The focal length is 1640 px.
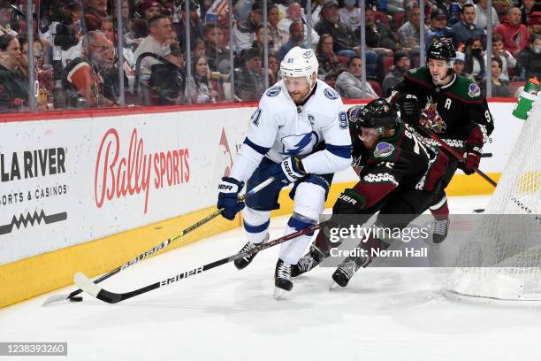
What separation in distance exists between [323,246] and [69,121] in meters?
1.44

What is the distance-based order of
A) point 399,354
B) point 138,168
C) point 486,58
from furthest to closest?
1. point 486,58
2. point 138,168
3. point 399,354

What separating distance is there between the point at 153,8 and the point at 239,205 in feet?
12.1

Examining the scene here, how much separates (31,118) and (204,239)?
341 cm

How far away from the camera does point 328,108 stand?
7.69 m

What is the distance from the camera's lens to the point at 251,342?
6134mm

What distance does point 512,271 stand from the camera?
7115 millimetres

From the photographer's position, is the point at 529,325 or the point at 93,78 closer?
the point at 529,325

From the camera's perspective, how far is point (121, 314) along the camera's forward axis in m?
6.99

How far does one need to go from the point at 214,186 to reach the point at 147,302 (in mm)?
3918

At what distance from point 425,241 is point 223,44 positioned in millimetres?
3447

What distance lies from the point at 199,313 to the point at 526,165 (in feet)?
5.75

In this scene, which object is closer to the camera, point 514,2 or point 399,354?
point 399,354

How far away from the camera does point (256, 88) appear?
1331 centimetres

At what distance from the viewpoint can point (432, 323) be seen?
6621 millimetres

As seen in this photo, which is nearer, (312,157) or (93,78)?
(312,157)

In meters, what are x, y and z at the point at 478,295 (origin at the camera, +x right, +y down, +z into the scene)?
(0.91, 0.50, 7.19)

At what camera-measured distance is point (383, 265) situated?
8881 mm

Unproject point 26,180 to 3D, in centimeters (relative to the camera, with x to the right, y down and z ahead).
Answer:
(-113, 0, 757)

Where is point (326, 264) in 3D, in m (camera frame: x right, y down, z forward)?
(0.30, 0.44, 8.68)

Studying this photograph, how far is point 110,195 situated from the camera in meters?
9.00

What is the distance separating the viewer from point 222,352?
5887 millimetres

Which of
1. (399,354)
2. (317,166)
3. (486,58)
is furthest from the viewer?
(486,58)
